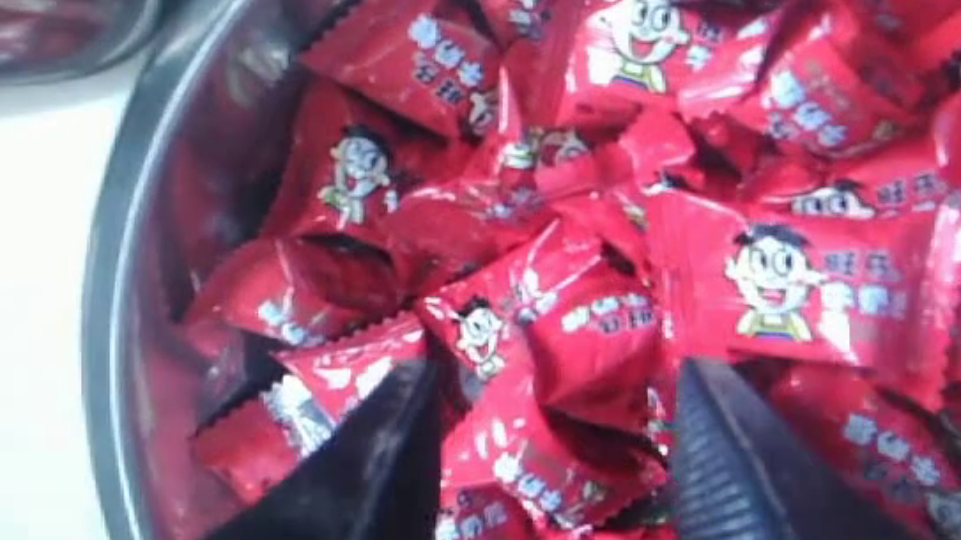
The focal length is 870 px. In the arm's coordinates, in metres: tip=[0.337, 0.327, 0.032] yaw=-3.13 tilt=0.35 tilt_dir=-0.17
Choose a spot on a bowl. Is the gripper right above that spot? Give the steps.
Bowl: at (202, 137)
Spot straight below the gripper: (608, 343)
Offset right in the picture ≈ -0.067 m
Offset up in the picture ≈ 0.031 m
Picture right, in the arm's axes = (cos(yaw), sin(yaw)) = (cos(-3.13), sin(-3.13)) = (-1.000, -0.012)
Picture up, in the arm's axes = (-sin(yaw), cos(yaw)) = (0.012, -1.000)
Move = offset right × picture right + offset up × picture up = -0.067 × (-1.000, -0.012) + 0.031 × (0.012, -1.000) = (0.067, -0.030) m
Goal = tip + move = (0.337, 0.327) + (0.067, -0.030) = (0.404, 0.297) m
Distance to move = √(0.067² + (-0.030)²) = 0.073 m
Lined up (within 0.02 m)? 0.073 ≥ 0.02, so no
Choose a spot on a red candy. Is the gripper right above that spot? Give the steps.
Red candy: at (407, 46)
Spot straight below the gripper: (608, 343)
Offset right in the picture ≈ -0.035 m
Offset up in the picture ≈ 0.045 m
Picture right, in the arm's axes = (cos(yaw), sin(yaw)) = (cos(-3.13), sin(-3.13)) = (-1.000, -0.012)
Picture up, in the arm's axes = (-sin(yaw), cos(yaw)) = (0.012, -1.000)
Move = offset right × picture right + offset up × picture up = -0.035 × (-1.000, -0.012) + 0.045 × (0.012, -1.000) = (0.036, -0.045) m
Goal = tip + move = (0.337, 0.327) + (0.036, -0.045) = (0.373, 0.282) m
Distance to move = √(0.036² + (-0.045)²) = 0.058 m
Lined up (within 0.02 m)? 0.058 ≥ 0.02, so no
